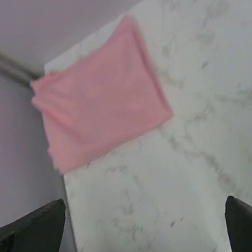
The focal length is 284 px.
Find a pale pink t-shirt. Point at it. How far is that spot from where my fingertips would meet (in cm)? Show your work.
Where the fingertips would meet: at (143, 203), depth ≈ 14.9 cm
Pale pink t-shirt: at (103, 102), depth ≈ 45.1 cm
Forward = object depth - fingertip depth = 45.1 - 14.9 = 30.2 cm
Right of the fingertips ≈ -6.7 cm
Down from the fingertips ≈ -12.3 cm
Distance = sqrt(forward^2 + right^2 + down^2) = sqrt(30.2^2 + (-6.7)^2 + (-12.3)^2) = 33.3 cm
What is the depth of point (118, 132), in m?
0.44
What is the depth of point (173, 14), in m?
0.45
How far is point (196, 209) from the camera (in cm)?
38.6
